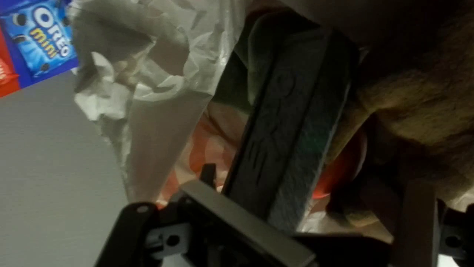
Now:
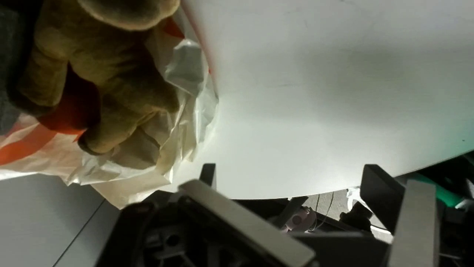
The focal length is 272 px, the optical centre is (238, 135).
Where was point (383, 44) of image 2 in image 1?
out of view
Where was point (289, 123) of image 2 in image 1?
out of view
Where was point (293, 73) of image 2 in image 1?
out of view
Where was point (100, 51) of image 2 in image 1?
[453, 107]
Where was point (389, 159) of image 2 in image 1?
out of view
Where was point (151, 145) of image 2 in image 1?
hidden
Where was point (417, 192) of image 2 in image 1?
on the gripper
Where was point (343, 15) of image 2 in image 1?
out of view
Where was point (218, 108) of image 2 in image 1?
out of view
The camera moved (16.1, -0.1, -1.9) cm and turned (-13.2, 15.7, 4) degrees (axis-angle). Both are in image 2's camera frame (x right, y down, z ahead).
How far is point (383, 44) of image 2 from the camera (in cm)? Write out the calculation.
In image 1: out of view, so can't triangulate
Depth by eye: about 18.8 cm
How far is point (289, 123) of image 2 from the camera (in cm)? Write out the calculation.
In image 1: out of view, so can't triangulate
Depth by eye: about 25.2 cm
